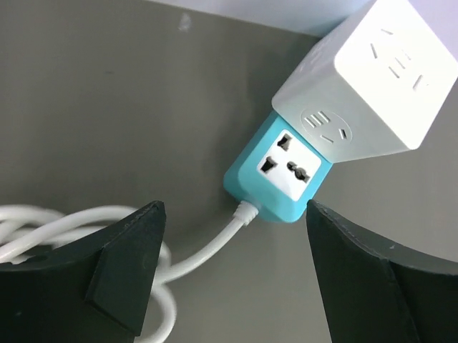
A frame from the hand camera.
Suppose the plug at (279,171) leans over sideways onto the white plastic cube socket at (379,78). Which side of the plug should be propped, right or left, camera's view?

Right

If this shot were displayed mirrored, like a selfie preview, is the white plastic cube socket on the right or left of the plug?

Left

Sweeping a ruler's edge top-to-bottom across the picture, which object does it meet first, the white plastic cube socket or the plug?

The white plastic cube socket

